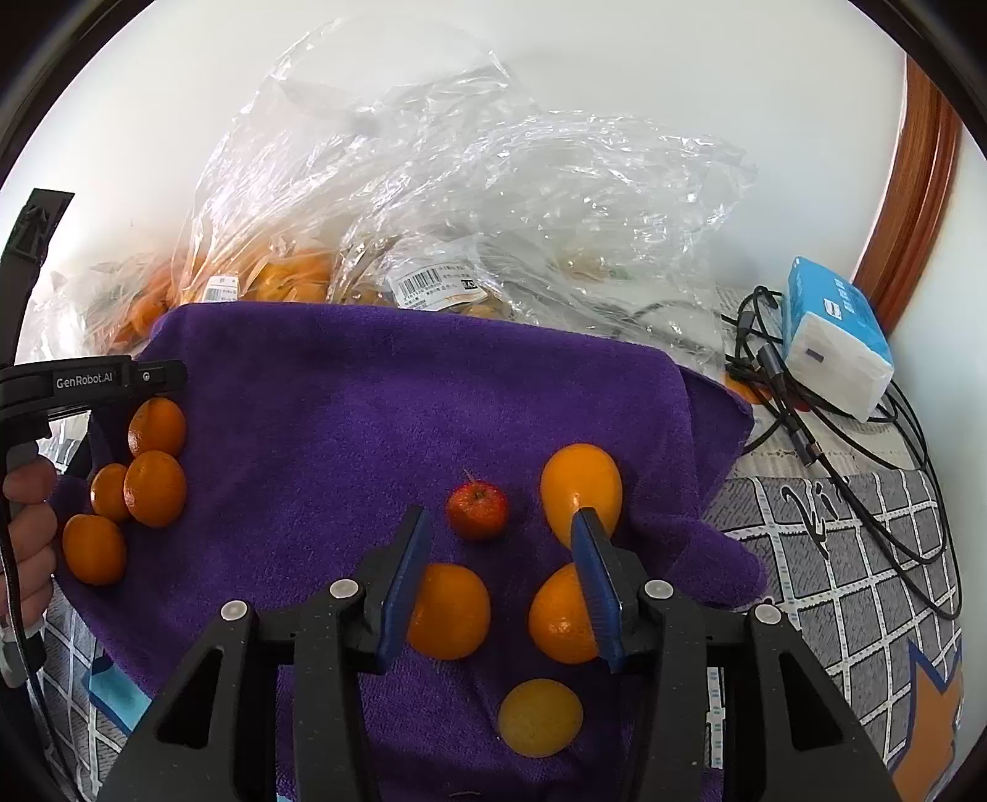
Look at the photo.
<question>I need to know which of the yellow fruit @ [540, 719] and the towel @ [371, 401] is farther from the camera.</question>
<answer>the towel</answer>
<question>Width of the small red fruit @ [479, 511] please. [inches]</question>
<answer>approx. 0.9 inches</answer>
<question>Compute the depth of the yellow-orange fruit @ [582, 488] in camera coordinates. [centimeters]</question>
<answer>approx. 13.0 centimeters</answer>
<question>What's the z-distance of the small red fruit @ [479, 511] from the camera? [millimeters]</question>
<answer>approx. 135 millimeters</answer>
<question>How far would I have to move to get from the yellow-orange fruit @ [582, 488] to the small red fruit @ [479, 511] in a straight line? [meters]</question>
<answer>approx. 0.038 meters</answer>
